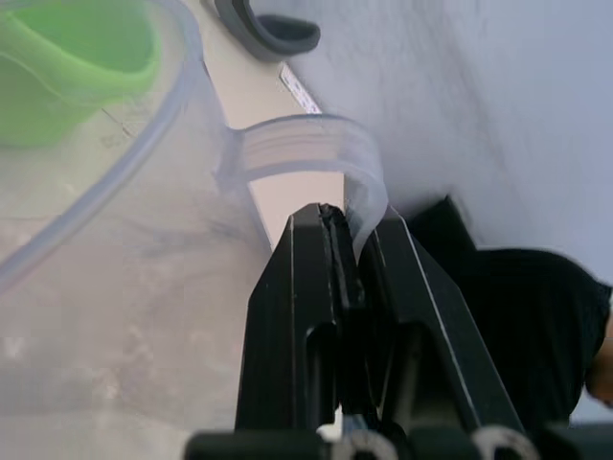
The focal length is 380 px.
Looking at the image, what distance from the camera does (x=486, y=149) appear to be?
722mm

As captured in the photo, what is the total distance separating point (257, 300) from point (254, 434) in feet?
0.07

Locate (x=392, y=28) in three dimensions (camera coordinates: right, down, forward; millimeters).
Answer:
(133, -311, 581)

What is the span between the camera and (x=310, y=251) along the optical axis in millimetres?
64

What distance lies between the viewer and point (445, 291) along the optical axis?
2.40 inches

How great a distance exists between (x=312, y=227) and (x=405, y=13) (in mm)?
614

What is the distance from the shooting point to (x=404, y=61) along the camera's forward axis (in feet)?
2.02

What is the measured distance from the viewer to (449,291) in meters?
0.06

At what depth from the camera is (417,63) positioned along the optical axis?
2.025ft

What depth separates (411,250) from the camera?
0.07m

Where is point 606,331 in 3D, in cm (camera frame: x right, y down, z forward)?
(63.8, 22.1, 78.5)

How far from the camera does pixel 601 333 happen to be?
784mm

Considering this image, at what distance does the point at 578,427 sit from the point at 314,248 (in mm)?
45

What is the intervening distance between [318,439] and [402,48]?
657mm

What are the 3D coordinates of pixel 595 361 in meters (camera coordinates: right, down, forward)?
(0.616, 0.287, 0.789)

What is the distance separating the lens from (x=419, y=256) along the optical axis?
0.07m
